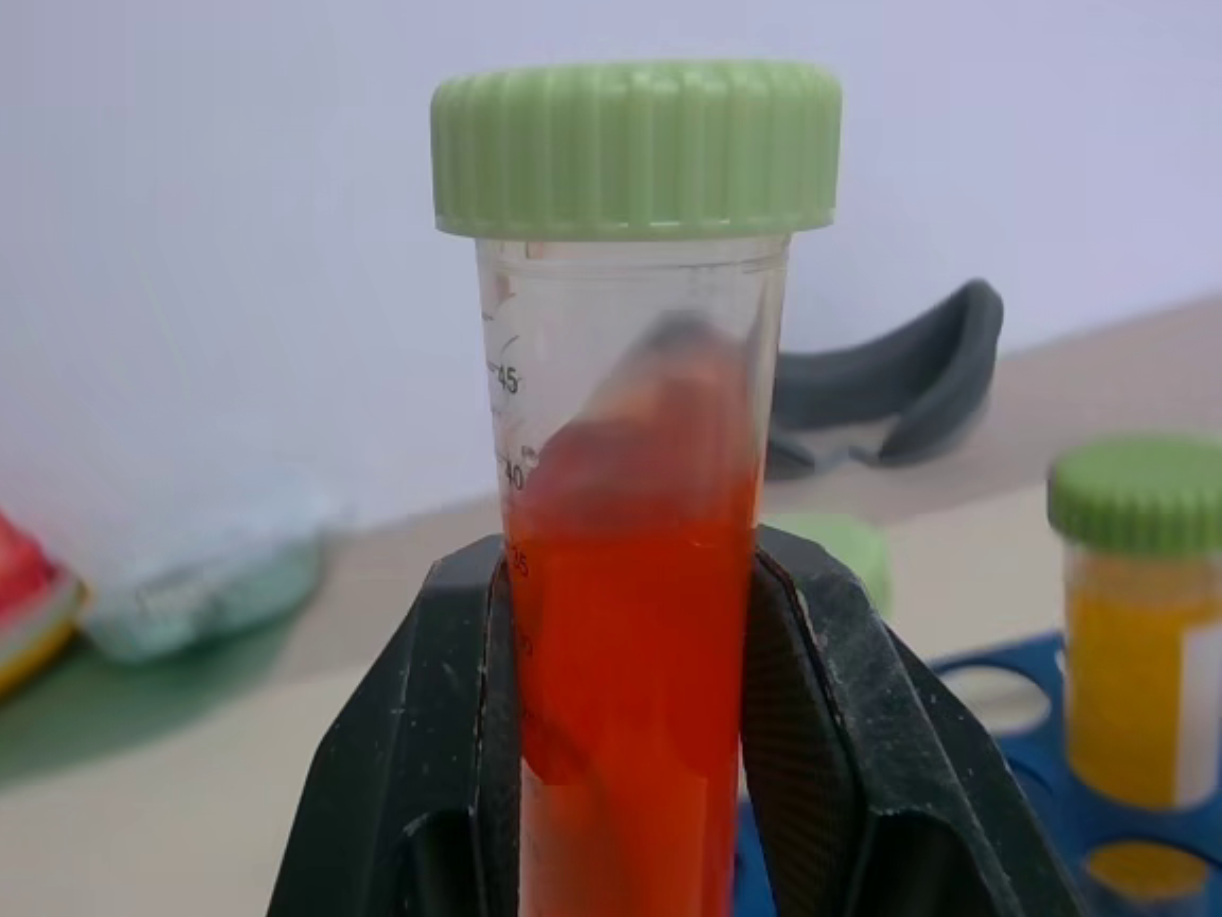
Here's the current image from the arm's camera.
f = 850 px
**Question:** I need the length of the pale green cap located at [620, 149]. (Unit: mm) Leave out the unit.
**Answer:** 32

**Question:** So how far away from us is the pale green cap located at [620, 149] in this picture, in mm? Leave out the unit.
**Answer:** 60

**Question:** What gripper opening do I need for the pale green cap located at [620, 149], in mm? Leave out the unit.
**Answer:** 12

